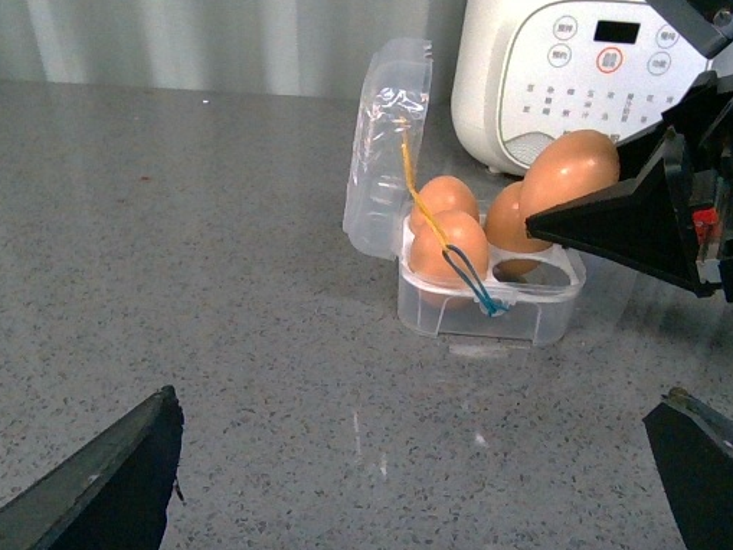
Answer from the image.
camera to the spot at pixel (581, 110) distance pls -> 45.1 centimeters, roughly.
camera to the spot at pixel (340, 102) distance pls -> 72.0 centimeters, roughly.
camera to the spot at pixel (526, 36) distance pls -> 43.3 centimeters, roughly.
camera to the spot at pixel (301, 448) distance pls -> 24.6 centimeters, roughly.
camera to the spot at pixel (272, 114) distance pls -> 66.7 centimeters, roughly.
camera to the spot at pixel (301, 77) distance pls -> 72.5 centimeters, roughly.
